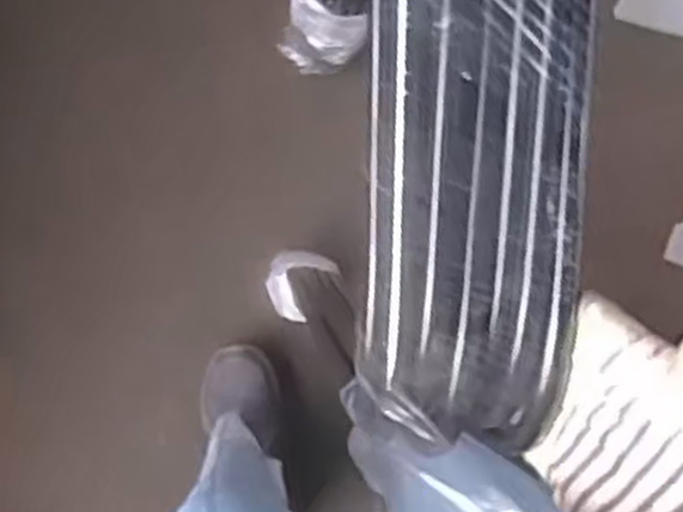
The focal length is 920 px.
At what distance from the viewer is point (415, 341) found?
1.114 feet

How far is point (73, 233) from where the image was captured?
1.220 meters

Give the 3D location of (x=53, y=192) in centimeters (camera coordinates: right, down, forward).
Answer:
(-39.4, -8.5, 121.6)

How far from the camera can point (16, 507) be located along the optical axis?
1.210m

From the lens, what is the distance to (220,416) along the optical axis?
1080mm

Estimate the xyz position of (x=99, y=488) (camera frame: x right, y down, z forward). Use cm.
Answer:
(-32.7, 31.6, 123.4)

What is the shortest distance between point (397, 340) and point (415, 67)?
9.5 centimetres

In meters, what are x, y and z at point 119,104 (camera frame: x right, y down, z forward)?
(-0.307, -0.209, 1.240)

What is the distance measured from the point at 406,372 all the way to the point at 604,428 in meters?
0.063

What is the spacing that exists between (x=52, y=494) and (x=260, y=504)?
2.002 ft

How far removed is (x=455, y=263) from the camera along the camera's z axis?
33.8cm

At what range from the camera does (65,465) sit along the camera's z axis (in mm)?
1228

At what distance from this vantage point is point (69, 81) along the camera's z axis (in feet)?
4.022

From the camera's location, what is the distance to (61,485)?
4.026 ft

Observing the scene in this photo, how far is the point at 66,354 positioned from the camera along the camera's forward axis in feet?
4.031
